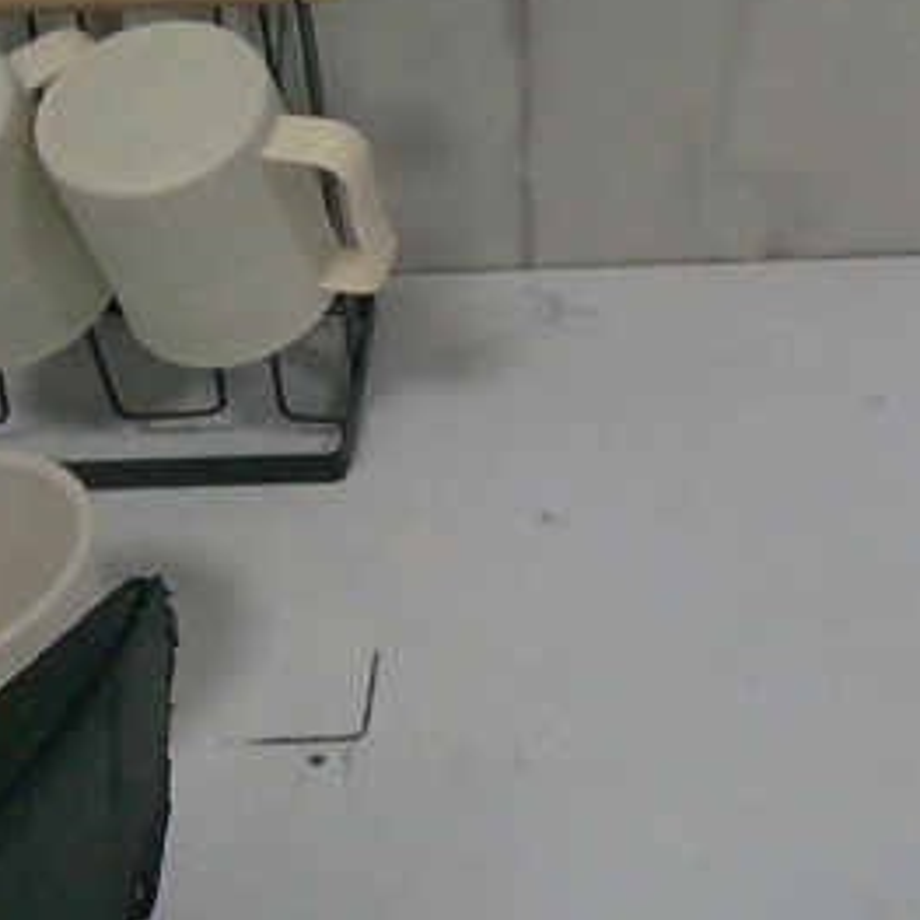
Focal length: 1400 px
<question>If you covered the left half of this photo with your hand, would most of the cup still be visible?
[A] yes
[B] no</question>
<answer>B</answer>
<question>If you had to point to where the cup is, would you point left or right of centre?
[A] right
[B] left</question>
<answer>B</answer>
